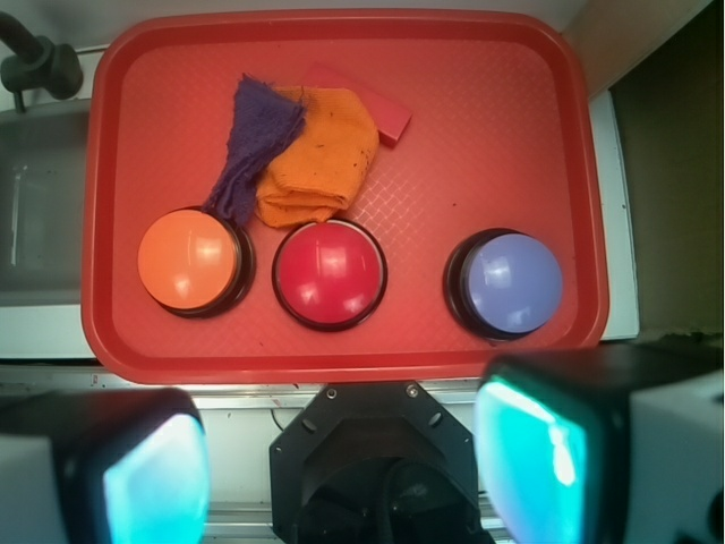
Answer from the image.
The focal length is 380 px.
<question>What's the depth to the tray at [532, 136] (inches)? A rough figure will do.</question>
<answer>About 12 inches</answer>
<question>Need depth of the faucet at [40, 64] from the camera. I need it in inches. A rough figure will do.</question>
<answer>About 10 inches</answer>
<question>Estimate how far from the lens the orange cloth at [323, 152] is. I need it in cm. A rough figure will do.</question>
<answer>About 27 centimetres</answer>
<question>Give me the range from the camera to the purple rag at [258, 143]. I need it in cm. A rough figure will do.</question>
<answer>About 26 centimetres</answer>
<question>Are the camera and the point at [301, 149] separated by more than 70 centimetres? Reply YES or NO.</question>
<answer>NO</answer>
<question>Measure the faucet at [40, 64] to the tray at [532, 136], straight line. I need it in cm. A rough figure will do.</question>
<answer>About 40 centimetres</answer>
